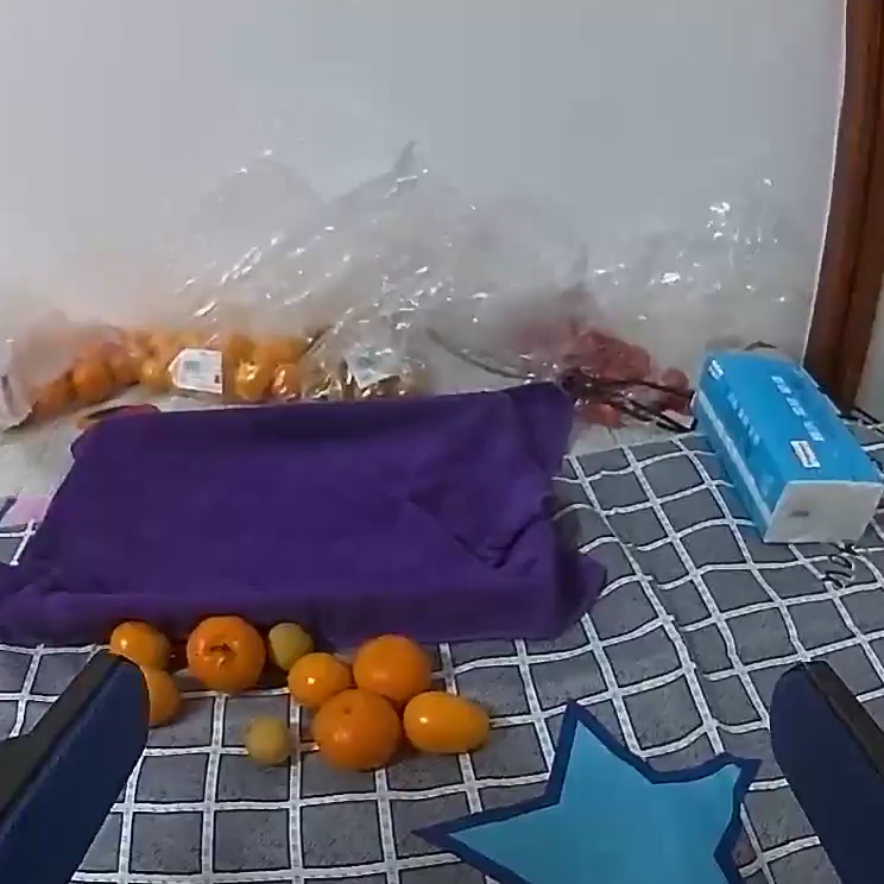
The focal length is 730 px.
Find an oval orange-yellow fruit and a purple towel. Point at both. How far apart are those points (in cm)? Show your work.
Oval orange-yellow fruit: pixel (443, 724), depth ≈ 33.8 cm
Purple towel: pixel (364, 521), depth ≈ 49.0 cm
Offset in the image plane ≈ 10.3 cm
Depth offset = 49.0 − 33.8 = 15.2 cm
Distance = √(offset in the image plane² + depth offset²) = √(10.3² + 15.2²) = 18.4 cm
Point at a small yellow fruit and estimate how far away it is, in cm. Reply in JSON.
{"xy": [265, 740], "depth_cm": 33.2}
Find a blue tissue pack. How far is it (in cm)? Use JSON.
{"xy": [806, 482], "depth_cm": 42.6}
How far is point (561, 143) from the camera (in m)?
0.637
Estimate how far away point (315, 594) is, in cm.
39.0
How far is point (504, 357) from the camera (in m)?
0.602
